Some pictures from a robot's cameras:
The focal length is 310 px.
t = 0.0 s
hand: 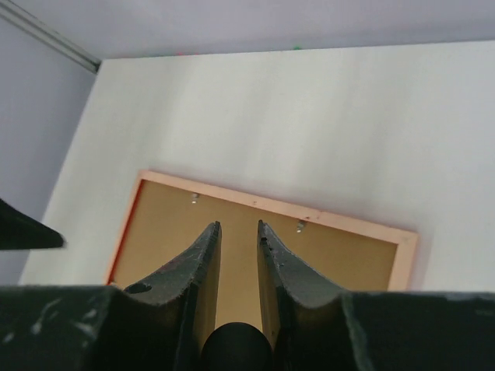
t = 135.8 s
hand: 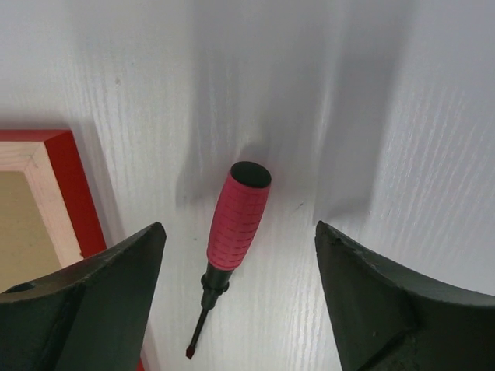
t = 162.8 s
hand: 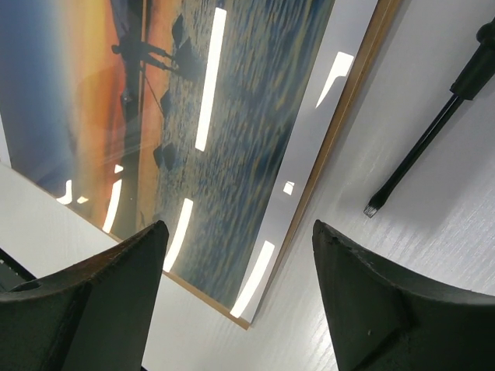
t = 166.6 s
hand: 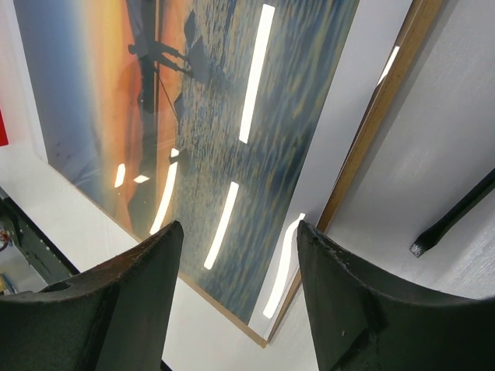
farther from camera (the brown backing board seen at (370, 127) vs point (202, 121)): point (202, 121)
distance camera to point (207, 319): 26cm
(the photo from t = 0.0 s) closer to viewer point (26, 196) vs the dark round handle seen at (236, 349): the dark round handle seen at (236, 349)
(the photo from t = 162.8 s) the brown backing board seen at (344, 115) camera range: 15cm
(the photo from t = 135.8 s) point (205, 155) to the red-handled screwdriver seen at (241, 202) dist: 3cm
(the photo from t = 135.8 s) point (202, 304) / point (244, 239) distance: 6cm
